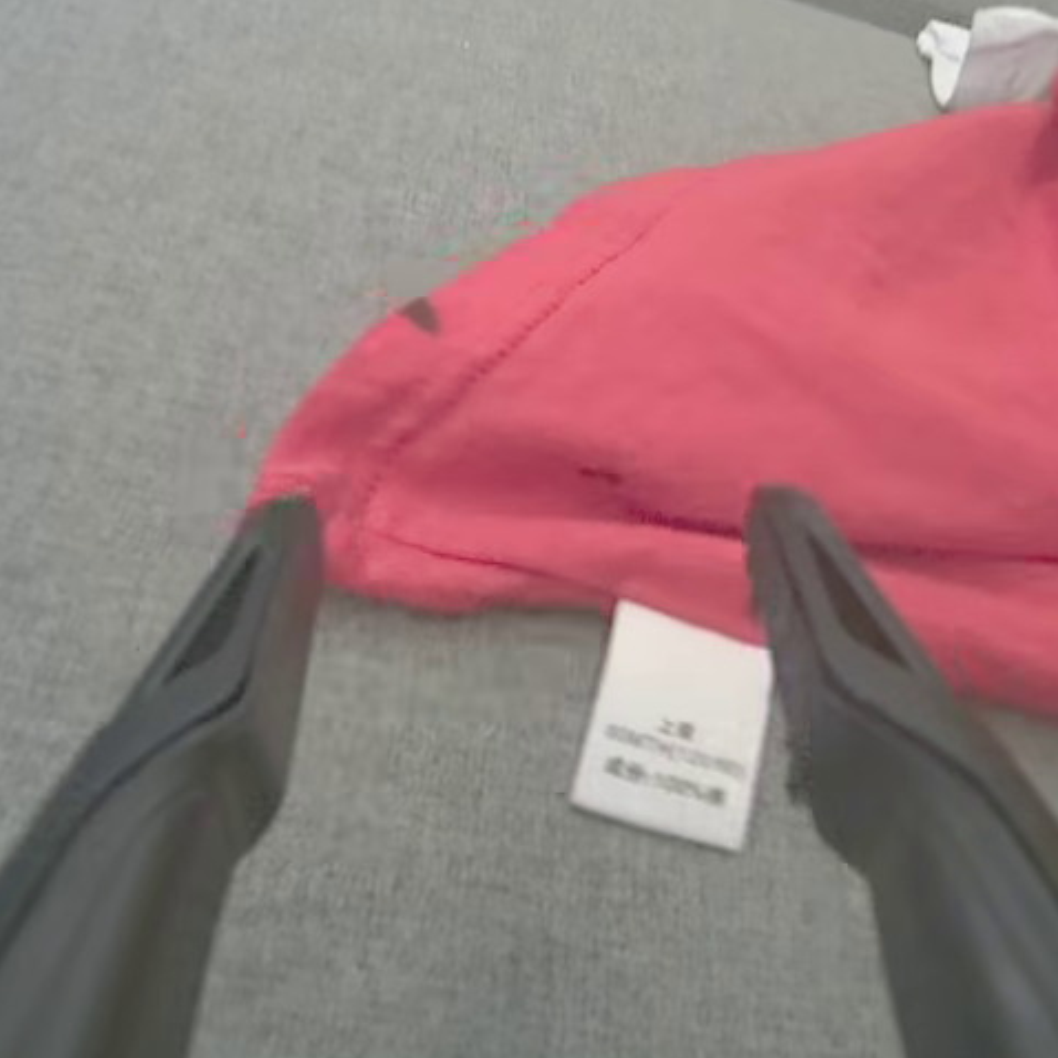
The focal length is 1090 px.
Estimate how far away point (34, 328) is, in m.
0.176
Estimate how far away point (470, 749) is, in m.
0.152
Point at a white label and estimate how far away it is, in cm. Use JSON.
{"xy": [671, 747], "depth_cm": 16.0}
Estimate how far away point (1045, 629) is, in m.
0.185
